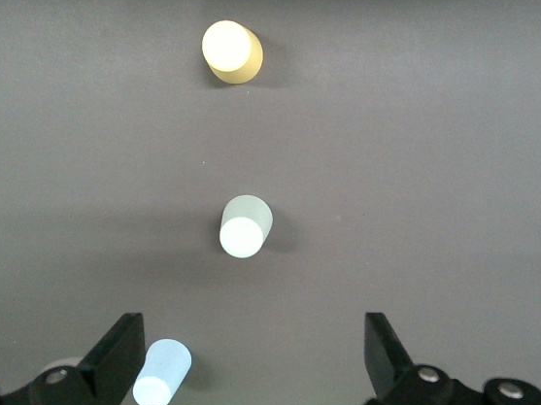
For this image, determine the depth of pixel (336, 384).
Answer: 63.4 cm
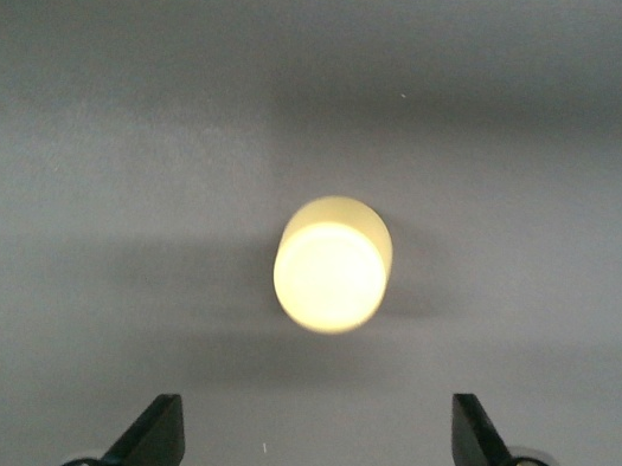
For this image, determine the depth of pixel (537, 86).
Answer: 28.8 cm
